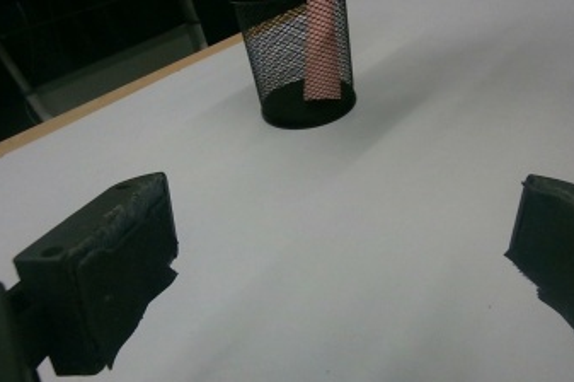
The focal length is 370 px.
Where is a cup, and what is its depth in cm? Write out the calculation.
Location: (297, 65)
Endpoints: (251, 66), (349, 56)
Size in pixels = sqrt((349 - 251)**2 + (66 - 56)**2) = 99 px
Actual size ~ 7.6 cm
Distance = focal length * actual size / size in pixels = 370 * 7.6 / 99 = 28.4 cm
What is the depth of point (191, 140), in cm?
31.3
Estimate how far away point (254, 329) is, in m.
0.167
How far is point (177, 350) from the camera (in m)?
0.165
